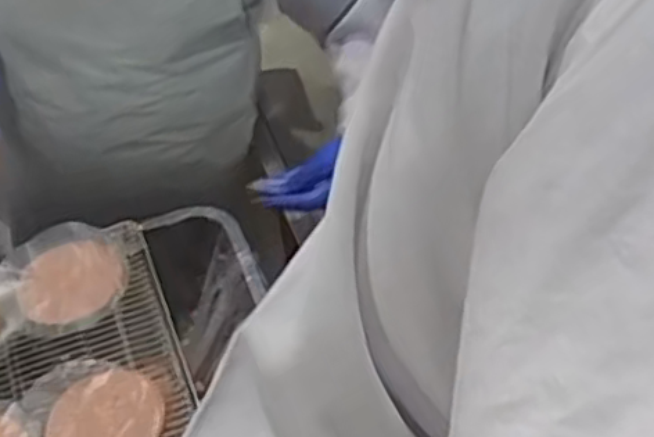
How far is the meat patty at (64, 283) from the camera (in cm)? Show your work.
Edges: (16, 283), (126, 283)
Physical size ≈ 9.9 cm
Size in the image = 126 - 16 = 110 px
Focal length ≈ 820 px
Distance from the camera = focal length × physical size / size in the image = 820 × 9.9 / 110 = 73.8 cm
